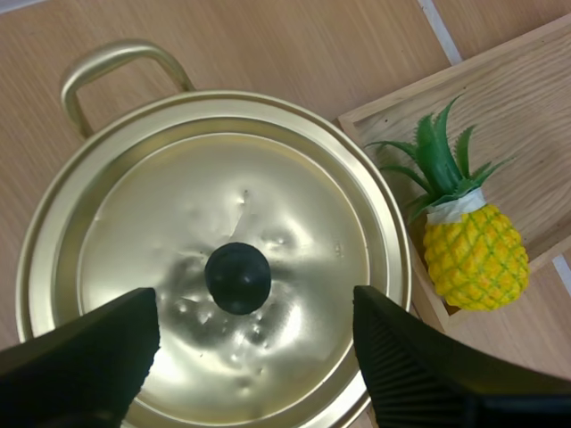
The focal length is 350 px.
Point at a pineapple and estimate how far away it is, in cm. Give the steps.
Pixel: (475, 254)
Opposite edges: (421, 119), (506, 304)
Span in pixels = √((506 − 421)² + (304 − 119)²) = 204 px
True span ≈ 11.8 cm
Distance from the camera = focal length × true span ÷ span in pixels = 350 × 11.8 ÷ 204 = 20.2 cm
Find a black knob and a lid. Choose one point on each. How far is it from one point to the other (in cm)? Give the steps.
Black knob: pixel (236, 271), depth ≈ 13.5 cm
Lid: pixel (197, 173), depth ≈ 15.9 cm
Gap in the image plane ≈ 4.6 cm
Depth gap = 15.9 − 13.5 = 2.4 cm
Distance = √(gap in the image plane² + depth gap²) = √(4.6² + 2.4²) = 5.2 cm
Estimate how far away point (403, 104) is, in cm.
25.5
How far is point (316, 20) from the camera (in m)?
0.256
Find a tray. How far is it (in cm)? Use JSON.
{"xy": [514, 86], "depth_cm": 28.0}
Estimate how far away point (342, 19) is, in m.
0.261
